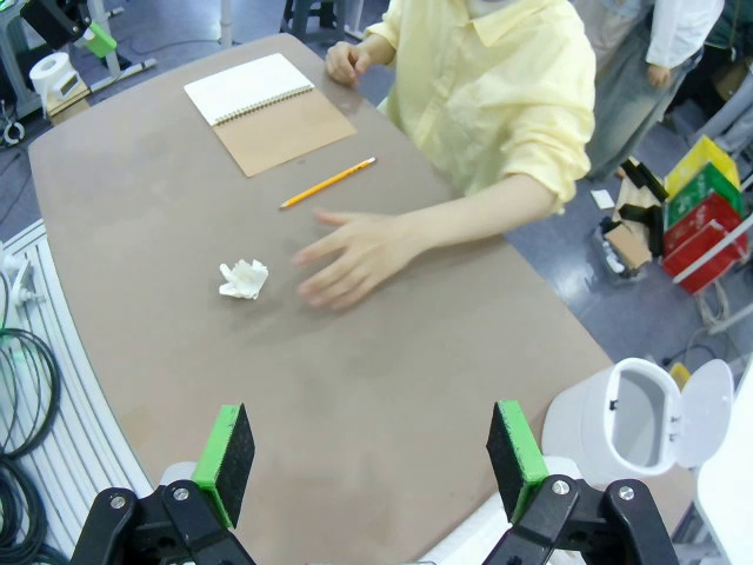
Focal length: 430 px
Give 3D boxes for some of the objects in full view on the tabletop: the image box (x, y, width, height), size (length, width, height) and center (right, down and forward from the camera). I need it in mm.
white trash bin: [541, 358, 192, 127], [136, 135, 226], [292, 158, 410] mm
crumpled white paper: [219, 259, 49, 41], [58, 40, 30], [-167, -2, 518] mm

